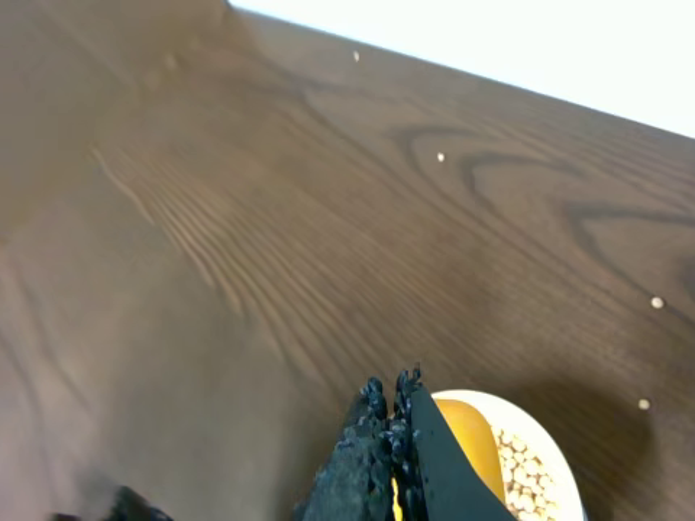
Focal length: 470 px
The z-distance from the camera to the spot at (x=656, y=181) is 35.3 centimeters.
The spot at (x=458, y=275) is at a depth of 39.4 centimeters.
The distance from the camera to the spot at (x=649, y=371) is 29.9 centimeters.
In camera coordinates, the spot at (x=572, y=109) has a depth of 41.8 centimeters.
The camera is separated from the spot at (x=378, y=203) by 46.9 centimeters.
